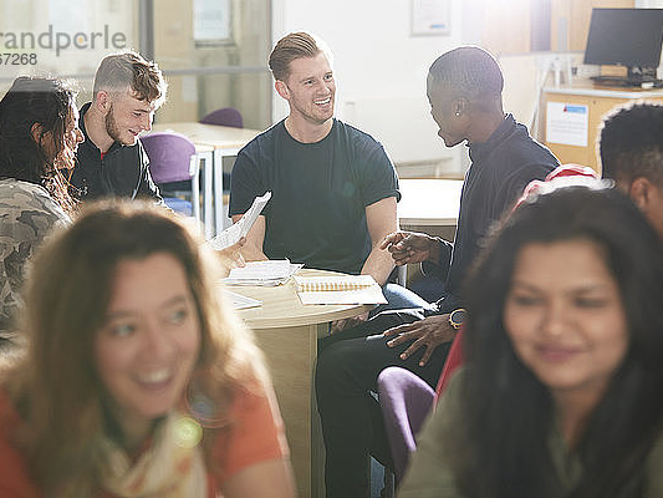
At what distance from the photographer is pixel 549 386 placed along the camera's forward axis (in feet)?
4.71

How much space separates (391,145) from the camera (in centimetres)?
764

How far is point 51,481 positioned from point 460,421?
0.56 metres

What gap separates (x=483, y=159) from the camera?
3058mm

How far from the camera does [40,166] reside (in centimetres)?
279

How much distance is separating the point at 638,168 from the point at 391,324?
133 cm

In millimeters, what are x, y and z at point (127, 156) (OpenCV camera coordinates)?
(-708, -322, 3644)

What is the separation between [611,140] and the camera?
2101 mm

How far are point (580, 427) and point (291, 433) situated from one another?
1.60 metres

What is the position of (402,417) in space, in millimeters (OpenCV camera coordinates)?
(125, 298, 1859)

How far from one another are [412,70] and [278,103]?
3.41ft

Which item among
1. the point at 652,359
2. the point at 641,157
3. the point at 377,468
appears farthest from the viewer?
the point at 377,468

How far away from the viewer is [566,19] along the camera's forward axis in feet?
28.9

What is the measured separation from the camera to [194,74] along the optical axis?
23.5ft

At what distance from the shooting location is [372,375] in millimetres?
2943

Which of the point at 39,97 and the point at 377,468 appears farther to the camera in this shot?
the point at 377,468

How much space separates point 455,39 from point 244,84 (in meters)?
1.66

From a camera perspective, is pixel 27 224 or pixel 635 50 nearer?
pixel 27 224

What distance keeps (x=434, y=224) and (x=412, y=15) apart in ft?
12.5

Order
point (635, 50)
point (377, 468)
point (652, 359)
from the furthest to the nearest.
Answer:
point (635, 50) → point (377, 468) → point (652, 359)

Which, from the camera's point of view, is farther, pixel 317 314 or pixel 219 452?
pixel 317 314

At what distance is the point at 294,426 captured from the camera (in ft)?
9.67

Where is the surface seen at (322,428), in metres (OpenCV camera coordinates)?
(-0.02, 0.51, 2.96)
